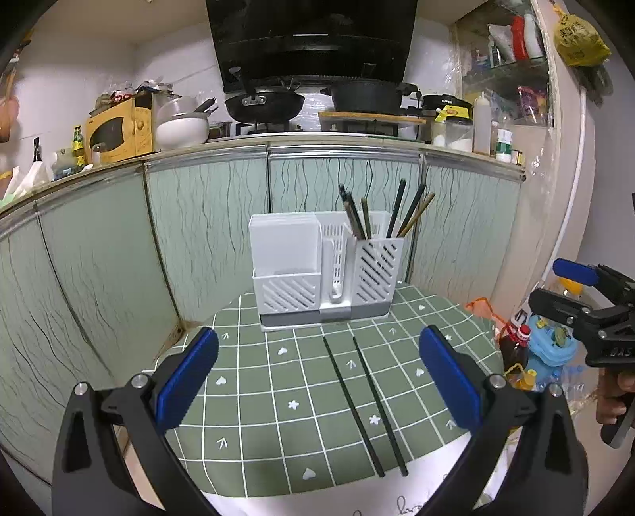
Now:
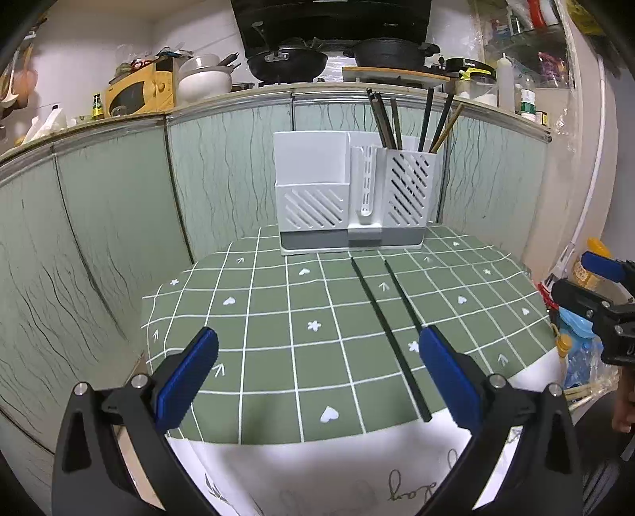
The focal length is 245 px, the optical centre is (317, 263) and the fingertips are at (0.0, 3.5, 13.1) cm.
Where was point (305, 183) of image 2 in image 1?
[280, 275]
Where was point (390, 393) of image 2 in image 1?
[353, 457]
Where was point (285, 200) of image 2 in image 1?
[263, 289]
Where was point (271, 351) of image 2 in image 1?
[261, 427]
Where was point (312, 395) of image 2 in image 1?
[295, 461]
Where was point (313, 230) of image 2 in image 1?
[289, 312]
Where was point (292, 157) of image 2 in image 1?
[268, 247]
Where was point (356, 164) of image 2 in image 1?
[328, 256]
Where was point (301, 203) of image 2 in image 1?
[278, 291]
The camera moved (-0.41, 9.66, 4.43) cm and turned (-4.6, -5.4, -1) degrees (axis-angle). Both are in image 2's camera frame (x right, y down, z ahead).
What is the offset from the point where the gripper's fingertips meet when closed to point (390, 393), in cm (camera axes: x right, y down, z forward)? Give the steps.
Match in image 1: (353, 457)
Lens distortion: too large to triangulate
Depth ≈ 18.4 cm
Right of the camera ≈ 6.3 cm
Down from the camera ≈ 11.3 cm
From the fingertips = (right, down, depth) - fingertips = (6.3, 11.3, 18.4) - (0.0, 3.5, 13.1) = (6.3, 7.8, 5.3) cm
Between the fingers? no
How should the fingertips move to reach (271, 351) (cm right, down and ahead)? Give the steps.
Match in image 1: (261, 427)
Lens distortion: too large to triangulate
Depth ≈ 22.7 cm
Right of the camera ≈ -4.5 cm
Down from the camera ≈ 8.7 cm
From the fingertips = (right, down, depth) - fingertips = (-4.5, 8.7, 22.7) - (0.0, 3.5, 13.1) = (-4.5, 5.2, 9.6) cm
Between the fingers? no
